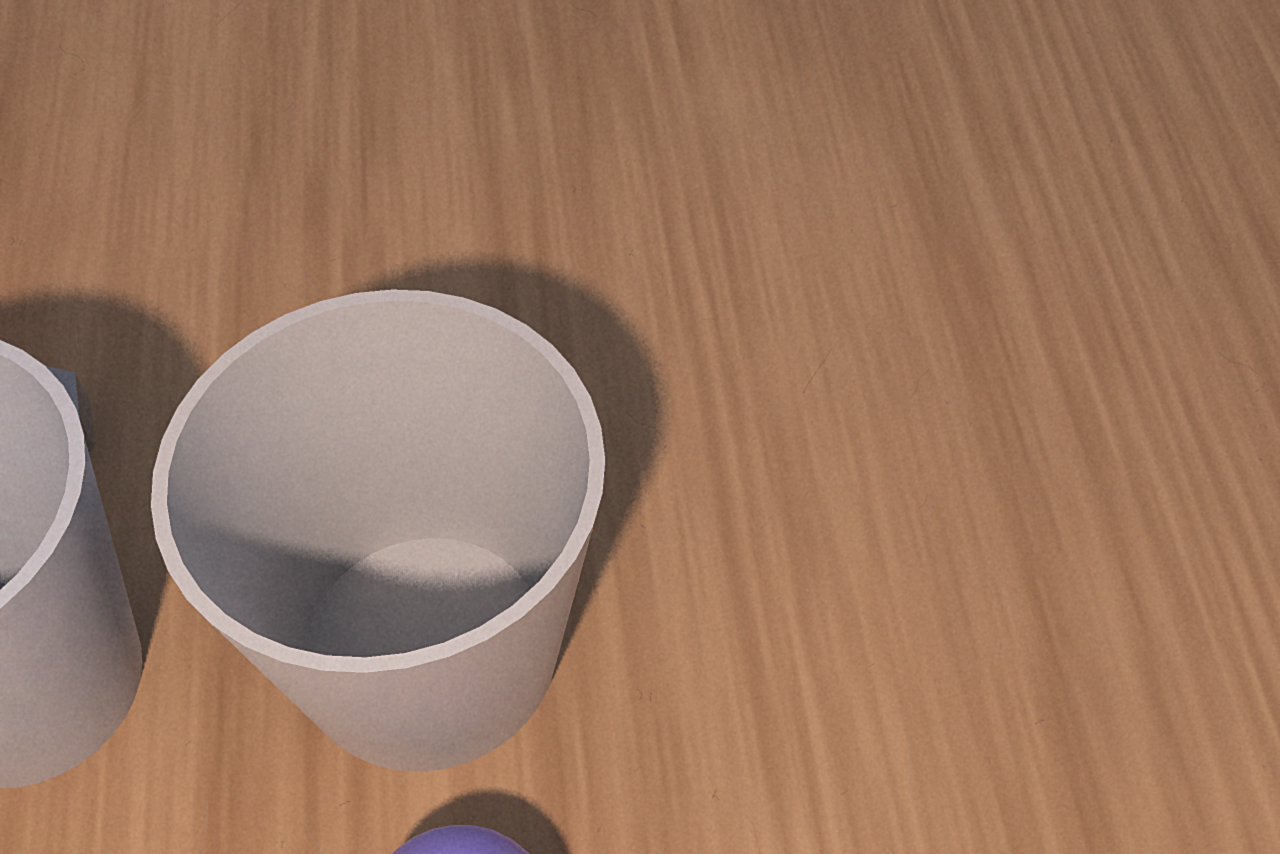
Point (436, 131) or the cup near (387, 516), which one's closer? the cup near (387, 516)
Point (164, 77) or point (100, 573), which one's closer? point (100, 573)
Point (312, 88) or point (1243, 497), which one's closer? point (1243, 497)
